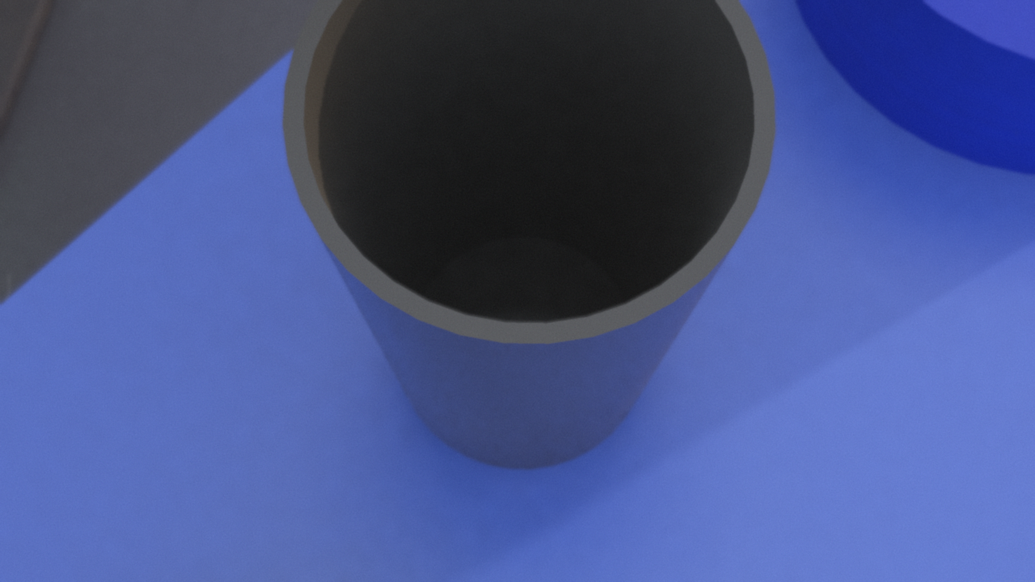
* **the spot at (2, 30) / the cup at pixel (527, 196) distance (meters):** 0.40
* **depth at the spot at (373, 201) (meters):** 0.34
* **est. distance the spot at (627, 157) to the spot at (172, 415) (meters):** 0.10
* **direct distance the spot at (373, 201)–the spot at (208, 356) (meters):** 0.07
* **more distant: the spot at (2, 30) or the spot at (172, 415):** spot at (2, 30)
